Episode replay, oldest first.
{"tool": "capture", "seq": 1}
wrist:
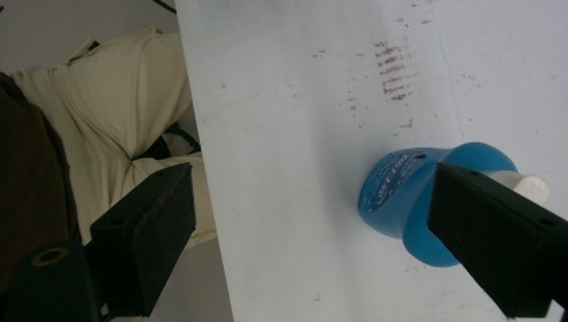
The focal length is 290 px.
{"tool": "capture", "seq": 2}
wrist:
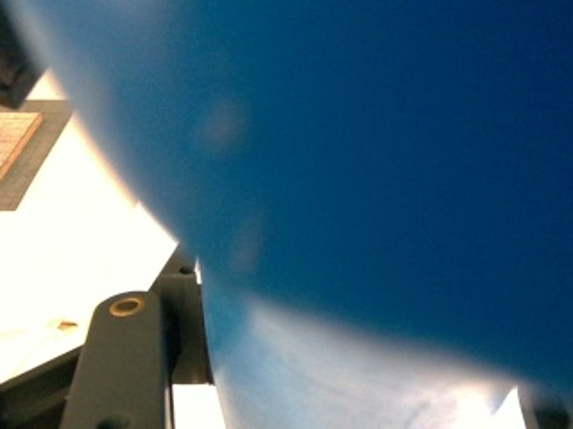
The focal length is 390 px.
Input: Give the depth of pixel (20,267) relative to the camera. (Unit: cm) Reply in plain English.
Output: The z-distance from the camera to pixel (20,267) is 51 cm.
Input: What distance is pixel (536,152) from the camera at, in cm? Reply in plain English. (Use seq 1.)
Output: Relative to the camera, pixel (536,152) sits at a depth of 33 cm.
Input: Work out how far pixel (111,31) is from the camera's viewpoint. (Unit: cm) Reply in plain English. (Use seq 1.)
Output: Pixel (111,31) is at a depth of 101 cm.
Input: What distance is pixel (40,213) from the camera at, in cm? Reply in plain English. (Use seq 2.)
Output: The z-distance from the camera to pixel (40,213) is 57 cm.
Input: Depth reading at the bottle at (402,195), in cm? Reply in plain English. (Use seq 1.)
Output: The estimated depth of the bottle at (402,195) from the camera is 21 cm.
